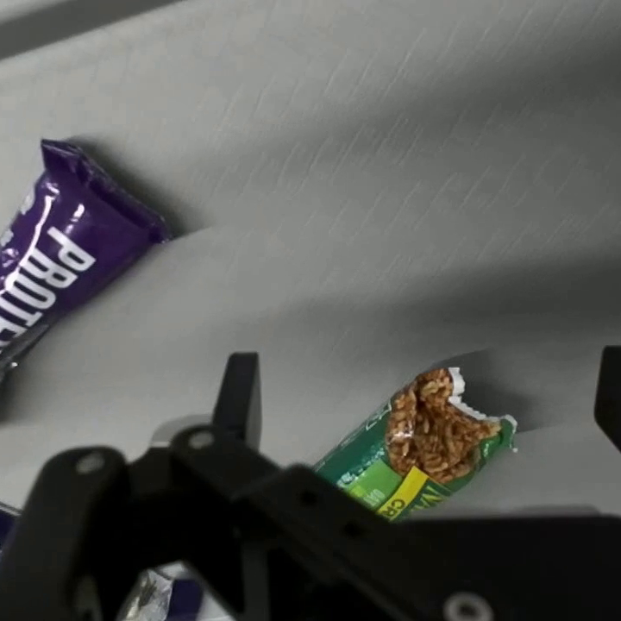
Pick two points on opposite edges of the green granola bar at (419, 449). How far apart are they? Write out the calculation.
Real size ≈ 4.3 cm
Endpoints: (384, 404), (453, 494)
Size in the image = √((453 − 384)² + (494 − 404)²) = 113 px
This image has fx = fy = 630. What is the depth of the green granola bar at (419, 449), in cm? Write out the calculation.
Distance = focal length × real size / size in the image = 630 × 4.3 / 113 = 24.0 cm
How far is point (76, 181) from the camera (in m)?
0.200
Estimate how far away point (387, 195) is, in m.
0.213
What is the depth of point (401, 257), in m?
0.223
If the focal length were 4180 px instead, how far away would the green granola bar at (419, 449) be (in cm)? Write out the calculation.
Distance = focal length × real size / size in the image = 4180 × 4.3 / 113 = 159.1 cm
